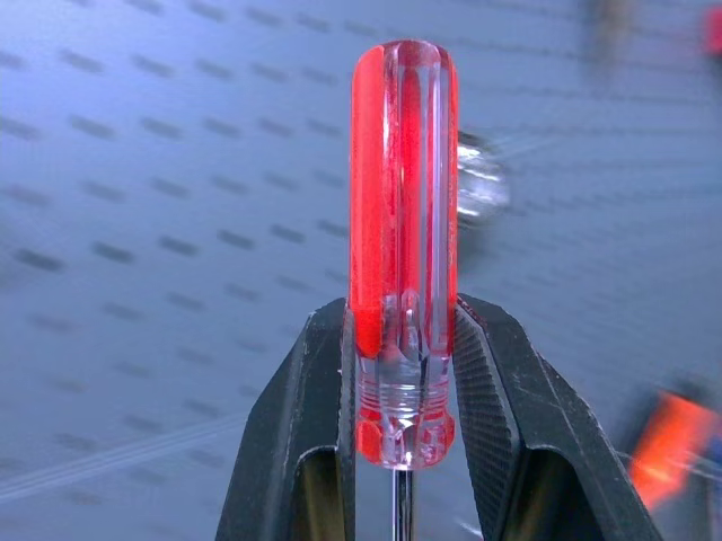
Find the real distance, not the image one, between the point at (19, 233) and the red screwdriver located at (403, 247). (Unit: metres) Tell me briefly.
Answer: Just about 0.169 meters.
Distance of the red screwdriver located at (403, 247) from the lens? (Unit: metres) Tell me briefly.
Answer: The red screwdriver located at (403, 247) sits about 0.091 meters away.
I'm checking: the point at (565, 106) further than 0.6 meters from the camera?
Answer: no
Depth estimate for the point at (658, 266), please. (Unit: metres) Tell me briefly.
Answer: Around 0.387 meters.
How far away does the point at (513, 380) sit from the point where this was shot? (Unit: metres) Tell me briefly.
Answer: It's about 0.067 meters away.
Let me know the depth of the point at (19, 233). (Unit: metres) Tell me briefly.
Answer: The depth is 0.176 meters.
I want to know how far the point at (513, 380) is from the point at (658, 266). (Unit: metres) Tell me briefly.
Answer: Estimated: 0.401 meters.
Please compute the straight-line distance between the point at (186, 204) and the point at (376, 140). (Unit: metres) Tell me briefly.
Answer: Approximately 0.138 meters.
